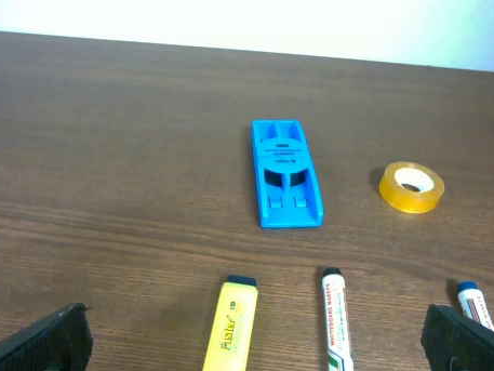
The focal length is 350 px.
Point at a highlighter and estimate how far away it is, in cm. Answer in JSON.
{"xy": [228, 343], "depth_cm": 21.8}
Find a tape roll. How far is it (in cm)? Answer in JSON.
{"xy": [412, 187], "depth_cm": 33.9}
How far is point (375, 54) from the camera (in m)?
0.581
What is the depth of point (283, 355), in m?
0.228
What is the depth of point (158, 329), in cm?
23.6
